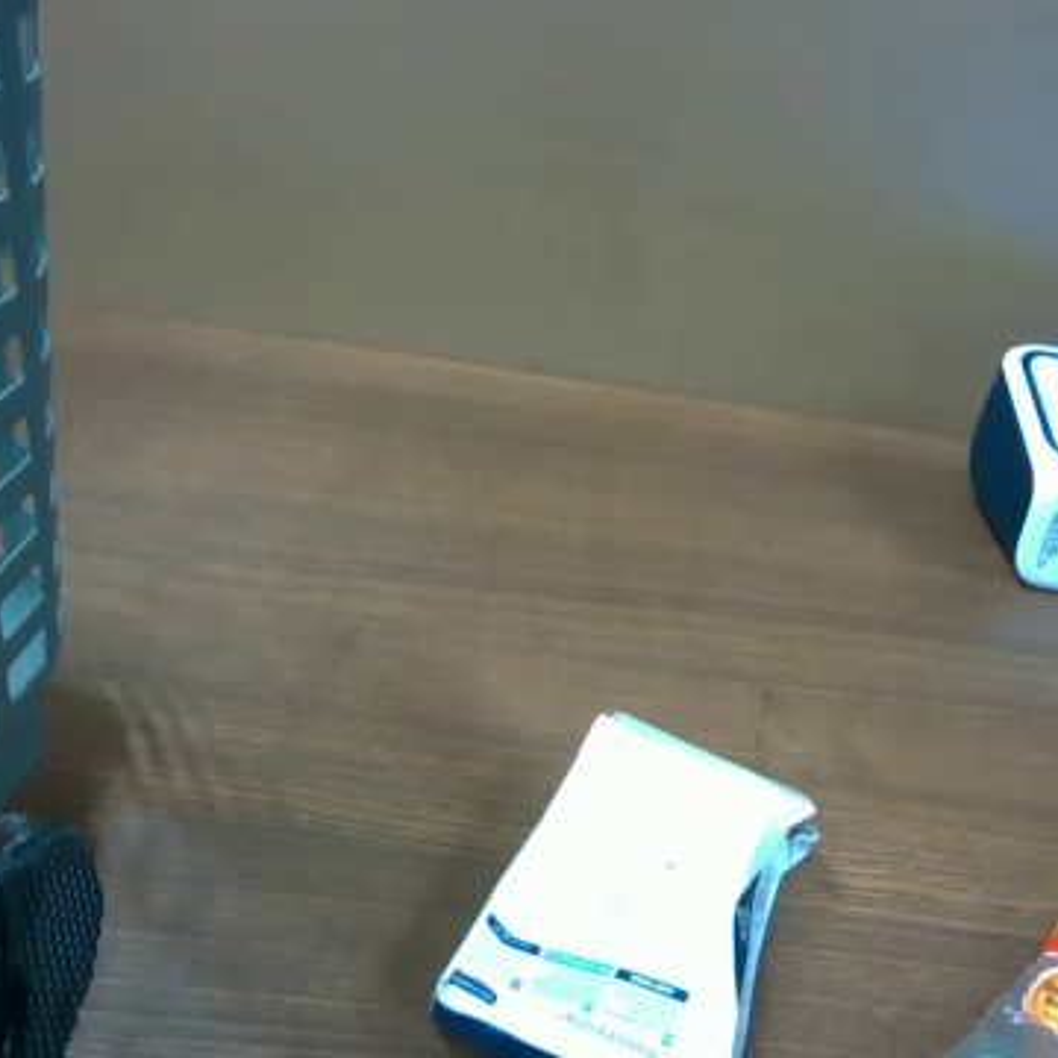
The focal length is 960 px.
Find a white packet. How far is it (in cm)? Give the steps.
Location: (606, 959)
Edge pixels: (512, 863), (753, 973)
Span in the image = sqrt((753 - 512)^2 + (973 - 863)^2) = 265 px
True span ≈ 7.3 cm
Depth = focal length * true span / span in the image = 960 * 7.3 / 265 = 26.4 cm
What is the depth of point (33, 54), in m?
0.22
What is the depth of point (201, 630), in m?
0.37
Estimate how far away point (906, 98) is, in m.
0.52
